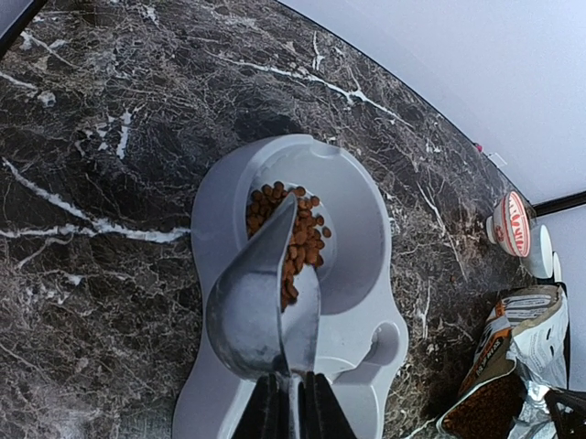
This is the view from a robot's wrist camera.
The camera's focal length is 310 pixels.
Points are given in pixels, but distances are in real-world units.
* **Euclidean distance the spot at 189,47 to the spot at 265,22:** 10.9 centimeters
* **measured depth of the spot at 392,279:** 31.2 centimeters
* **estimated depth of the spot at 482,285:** 42.4 centimeters
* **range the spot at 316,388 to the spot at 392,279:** 25.6 centimeters
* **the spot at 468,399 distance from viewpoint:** 32.2 centimeters
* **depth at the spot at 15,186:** 15.5 centimeters
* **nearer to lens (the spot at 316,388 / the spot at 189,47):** the spot at 316,388
